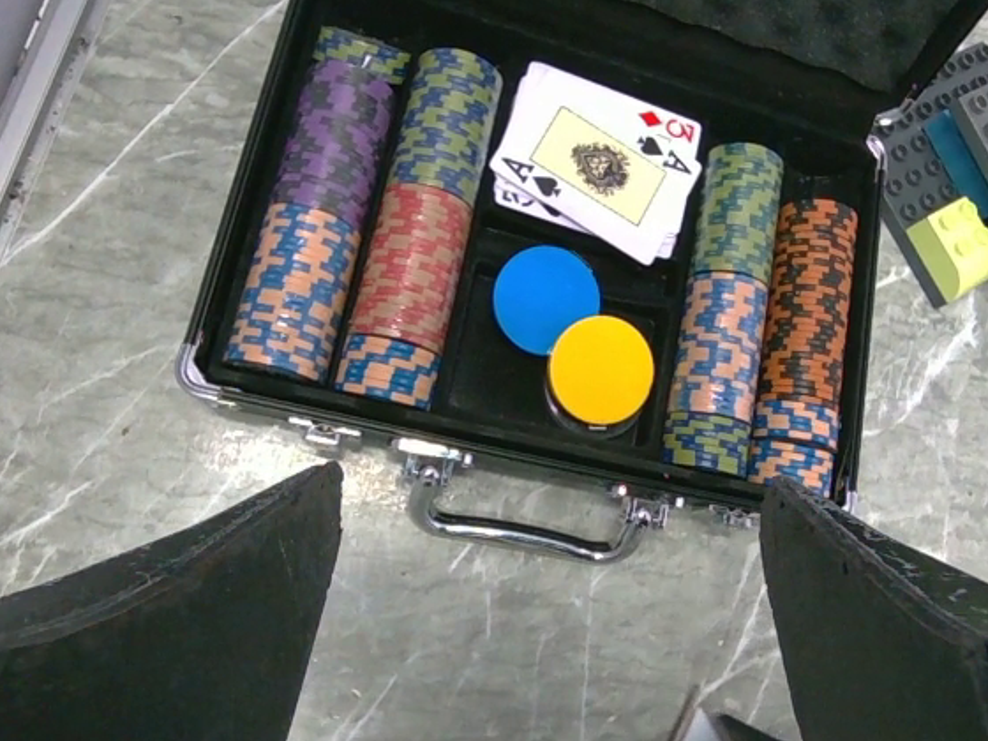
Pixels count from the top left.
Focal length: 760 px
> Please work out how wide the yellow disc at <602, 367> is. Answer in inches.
roughly 2 in
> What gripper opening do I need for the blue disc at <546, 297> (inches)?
roughly 2 in
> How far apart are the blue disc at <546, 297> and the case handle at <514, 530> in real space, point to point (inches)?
roughly 4 in
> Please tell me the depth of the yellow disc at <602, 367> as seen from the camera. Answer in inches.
roughly 14 in
